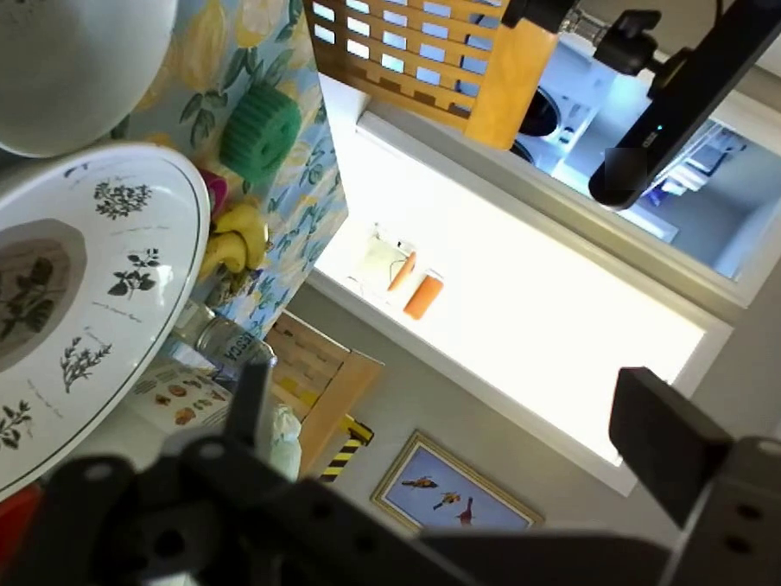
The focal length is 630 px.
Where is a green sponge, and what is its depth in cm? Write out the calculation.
Pixel: (263, 124)
Edge pixels: (235, 173), (284, 94)
Size in the image = √((284 − 235)² + (173 − 94)²) = 93 px
Real size ≈ 9.2 cm
Depth = focal length × real size / size in the image = 630 × 9.2 / 93 = 62.3 cm
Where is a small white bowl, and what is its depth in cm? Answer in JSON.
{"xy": [44, 63], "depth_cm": 35.9}
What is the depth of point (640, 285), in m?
3.220
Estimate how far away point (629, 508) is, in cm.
316.3
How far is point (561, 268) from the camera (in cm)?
333.8
